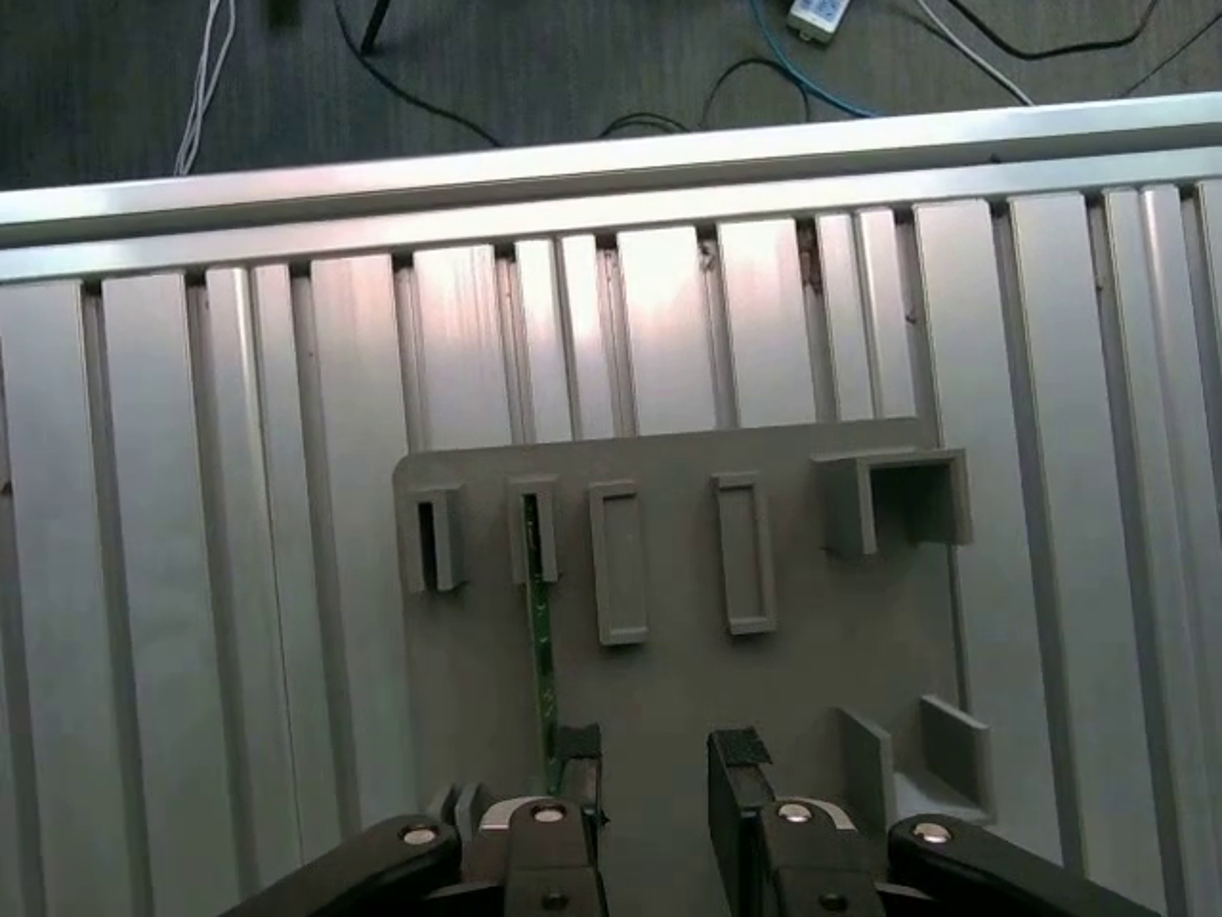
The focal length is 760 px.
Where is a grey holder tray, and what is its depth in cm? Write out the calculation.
Pixel: (749, 577)
Endpoints: (412, 694), (955, 654)
Apparent span = √((955 − 412)² + (694 − 654)²) = 544 px
True span ≈ 20.6 cm
Distance from the camera = focal length × true span ÷ apparent span = 760 × 20.6 ÷ 544 = 28.8 cm
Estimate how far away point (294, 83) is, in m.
1.131
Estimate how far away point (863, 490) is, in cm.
25.0
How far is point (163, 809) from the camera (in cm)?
28.2
